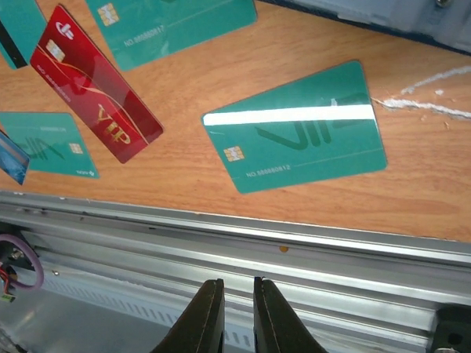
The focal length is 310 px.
need to line up on the credit card @ 142,30, how much each way
(Unit: inches) Digits only. Positive means left and down. (1.9, -3.0)
how far is the red VIP card @ 67,59 away from the gripper tips
(Unit: inches) Digits only. 6.7
Are my fingertips within 4in of the blue card @ 16,23? (Y/N) N
left or right of the jaws: the teal card @ 309,129 right
